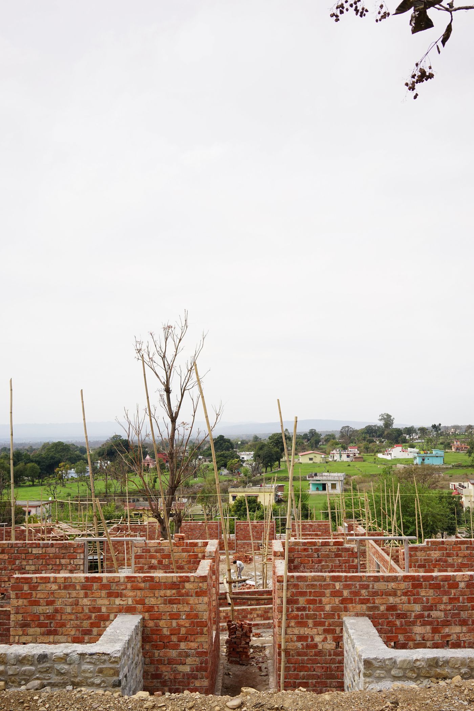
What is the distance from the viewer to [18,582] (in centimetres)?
480

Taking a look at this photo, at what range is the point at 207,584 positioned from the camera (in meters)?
4.87

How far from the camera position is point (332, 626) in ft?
15.6

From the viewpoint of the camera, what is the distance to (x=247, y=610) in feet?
27.8

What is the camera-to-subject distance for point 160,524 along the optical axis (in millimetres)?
11688

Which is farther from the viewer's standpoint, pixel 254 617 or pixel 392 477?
pixel 392 477

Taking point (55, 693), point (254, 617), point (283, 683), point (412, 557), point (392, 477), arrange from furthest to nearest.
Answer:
point (392, 477)
point (254, 617)
point (412, 557)
point (283, 683)
point (55, 693)

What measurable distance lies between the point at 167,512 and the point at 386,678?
7670mm

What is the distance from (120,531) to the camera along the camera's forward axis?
13.0 metres

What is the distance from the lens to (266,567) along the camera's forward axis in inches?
397

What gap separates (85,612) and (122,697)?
131 cm

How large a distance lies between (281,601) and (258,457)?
57.8m

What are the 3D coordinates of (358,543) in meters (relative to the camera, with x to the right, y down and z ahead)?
(1.31, 2.04, 5.61)

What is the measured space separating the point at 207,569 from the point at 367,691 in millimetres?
1963

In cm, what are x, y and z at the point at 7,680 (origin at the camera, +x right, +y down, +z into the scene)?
(-171, 242, 385)

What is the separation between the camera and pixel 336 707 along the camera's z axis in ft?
11.0

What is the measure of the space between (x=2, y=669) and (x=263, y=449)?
58.4 metres

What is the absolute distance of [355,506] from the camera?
31328 millimetres

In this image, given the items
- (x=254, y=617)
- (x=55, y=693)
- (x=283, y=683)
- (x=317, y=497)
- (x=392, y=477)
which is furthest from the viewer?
(x=317, y=497)

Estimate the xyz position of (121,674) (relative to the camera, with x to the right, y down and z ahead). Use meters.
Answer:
(-0.85, 2.35, 3.81)

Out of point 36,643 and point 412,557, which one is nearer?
point 36,643

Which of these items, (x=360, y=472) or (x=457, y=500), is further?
(x=360, y=472)

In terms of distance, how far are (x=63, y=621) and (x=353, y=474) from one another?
59840mm
